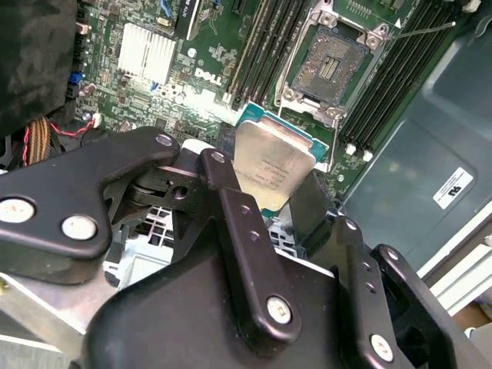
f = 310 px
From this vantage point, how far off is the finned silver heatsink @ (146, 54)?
roughly 26.9 centimeters

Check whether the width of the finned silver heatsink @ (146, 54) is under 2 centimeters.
no

